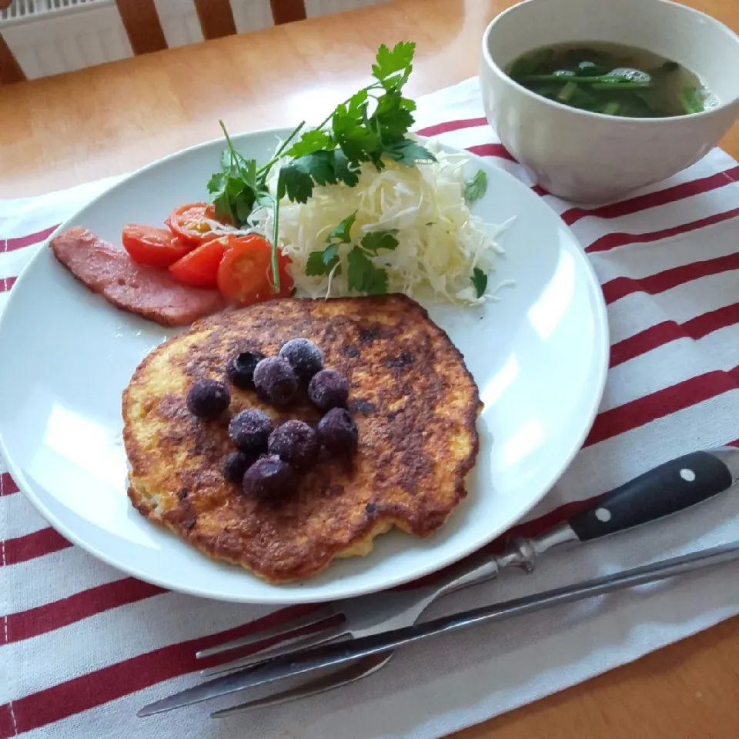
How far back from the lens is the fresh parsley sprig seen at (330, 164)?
0.486 meters
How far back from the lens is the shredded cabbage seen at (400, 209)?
0.496 meters
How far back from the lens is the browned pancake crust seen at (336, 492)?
0.406 meters
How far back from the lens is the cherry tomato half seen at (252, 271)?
0.493 meters
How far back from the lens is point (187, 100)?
0.626 meters
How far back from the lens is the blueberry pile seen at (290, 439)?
0.400 meters
